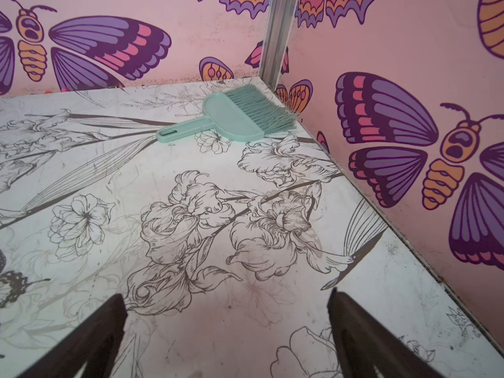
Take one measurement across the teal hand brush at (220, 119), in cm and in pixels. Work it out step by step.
Real span ≈ 19.3 cm
Edges: (156, 136), (278, 105)
Span in the image = √((278 − 156)² + (136 − 105)²) = 126 px
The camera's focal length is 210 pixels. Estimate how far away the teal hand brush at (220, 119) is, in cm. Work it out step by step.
Distance from the camera = focal length × real span / span in the image = 210 × 19.3 / 126 = 32.2 cm
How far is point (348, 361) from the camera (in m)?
0.08
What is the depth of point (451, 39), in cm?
19.3
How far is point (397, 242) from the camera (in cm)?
21.2
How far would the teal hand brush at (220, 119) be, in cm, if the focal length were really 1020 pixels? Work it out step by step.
Distance from the camera = focal length × real span / span in the image = 1020 × 19.3 / 126 = 156.2 cm
